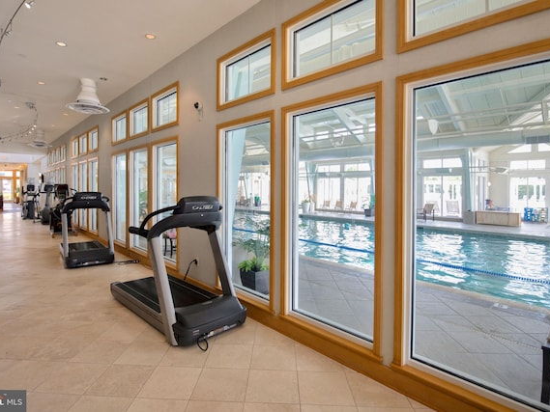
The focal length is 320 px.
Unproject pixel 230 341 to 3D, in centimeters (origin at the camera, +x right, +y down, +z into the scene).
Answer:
(-45, 136, 325)

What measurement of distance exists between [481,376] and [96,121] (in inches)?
394

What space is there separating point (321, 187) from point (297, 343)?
9.57 ft

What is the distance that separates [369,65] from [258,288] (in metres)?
2.88

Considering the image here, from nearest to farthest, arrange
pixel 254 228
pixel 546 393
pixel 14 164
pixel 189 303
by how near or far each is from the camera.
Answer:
pixel 546 393 < pixel 189 303 < pixel 254 228 < pixel 14 164

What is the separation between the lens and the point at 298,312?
342 centimetres

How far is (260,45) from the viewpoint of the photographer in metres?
3.80

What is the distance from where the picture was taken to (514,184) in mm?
3398

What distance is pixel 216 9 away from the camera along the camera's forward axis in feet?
12.7

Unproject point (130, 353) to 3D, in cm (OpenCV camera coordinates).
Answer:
(-133, 137, 296)

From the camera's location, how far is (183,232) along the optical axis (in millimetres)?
5112

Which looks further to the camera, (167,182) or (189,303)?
(167,182)

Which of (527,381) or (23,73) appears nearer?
(527,381)

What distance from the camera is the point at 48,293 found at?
4526 millimetres

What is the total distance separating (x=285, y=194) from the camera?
3417 millimetres

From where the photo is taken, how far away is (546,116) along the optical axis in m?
3.47

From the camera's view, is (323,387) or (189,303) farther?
(189,303)

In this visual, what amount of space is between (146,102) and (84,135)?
205 inches

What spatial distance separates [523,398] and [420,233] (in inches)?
48.2

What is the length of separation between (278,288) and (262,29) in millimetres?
2915

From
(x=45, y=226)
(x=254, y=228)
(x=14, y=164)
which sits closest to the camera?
(x=254, y=228)

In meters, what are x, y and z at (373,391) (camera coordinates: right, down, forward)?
(0.75, 1.42, 2.49)

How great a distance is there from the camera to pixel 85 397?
2.32m
